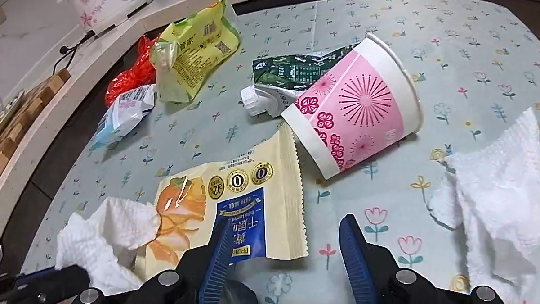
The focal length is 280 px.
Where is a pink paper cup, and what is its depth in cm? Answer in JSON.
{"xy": [363, 105], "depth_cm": 17.1}
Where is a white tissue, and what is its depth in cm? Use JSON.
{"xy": [100, 243], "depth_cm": 14.6}
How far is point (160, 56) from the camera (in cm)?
28.7
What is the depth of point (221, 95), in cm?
32.1
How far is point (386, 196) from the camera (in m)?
0.18
